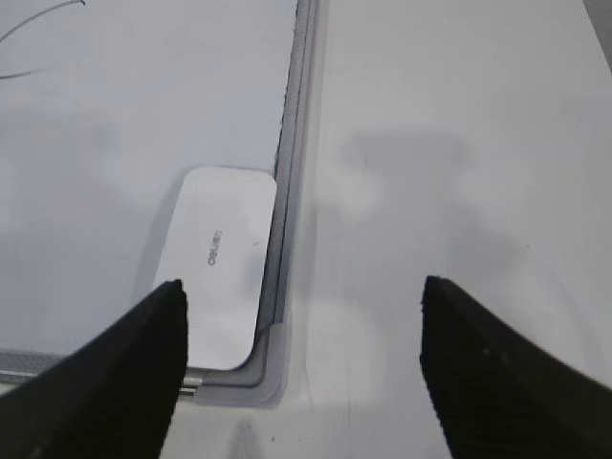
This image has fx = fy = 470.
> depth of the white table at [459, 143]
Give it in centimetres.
about 38.3 cm
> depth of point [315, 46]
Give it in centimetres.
about 42.8 cm
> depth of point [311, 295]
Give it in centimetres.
about 31.4 cm
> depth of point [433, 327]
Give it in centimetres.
about 11.2 cm
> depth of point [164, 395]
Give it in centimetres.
about 10.3 cm
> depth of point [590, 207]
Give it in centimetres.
about 35.6 cm
